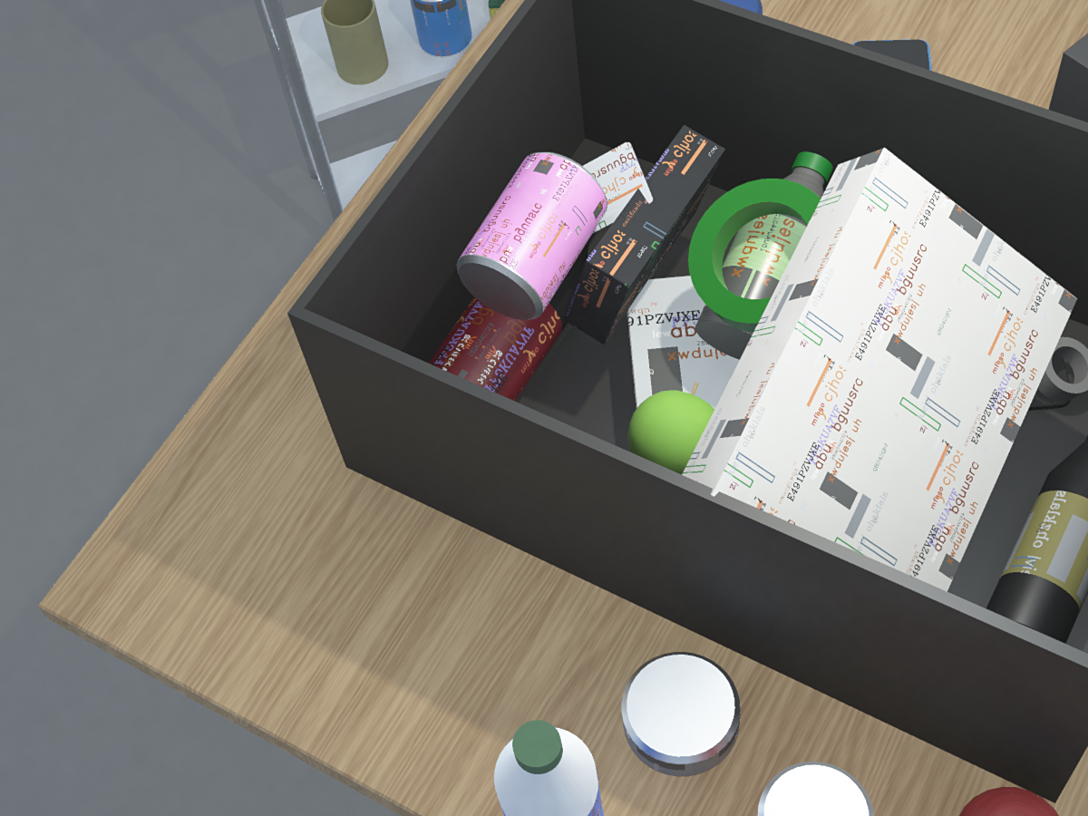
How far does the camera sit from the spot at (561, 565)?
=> 1.26m.
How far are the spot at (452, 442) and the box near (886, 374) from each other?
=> 0.31m.
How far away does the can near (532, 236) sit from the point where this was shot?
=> 1.18m.
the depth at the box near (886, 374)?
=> 1.10m.
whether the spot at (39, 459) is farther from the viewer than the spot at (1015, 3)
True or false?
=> True.
